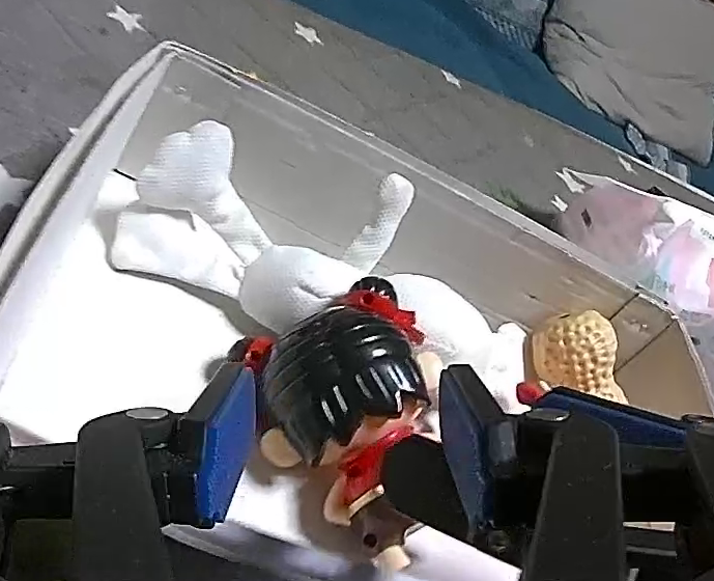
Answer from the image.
ok so point [383, 282] and point [612, 68], which one is further away from the camera in this shot
Answer:
Point [612, 68], I'd say.
Which is closer to where the photo was taken from, point [506, 143] or point [74, 307]?
Answer:
Point [74, 307], by the look of it.
Find the distance between point [709, 291] and the camera. Roughly is fine.
Answer:
It's roughly 475 millimetres from the lens.
how far is it point [178, 267] to point [383, 282]
Roughly is fine.
Answer:
Around 79 millimetres, point to point.
What's the depth of point [178, 267] in this frame? Roughly is fine.
Answer:
Somewhere near 292 millimetres.
What is the distance between the camera and point [145, 282]? Roughly is fine.
Answer:
Roughly 294 millimetres from the viewpoint.
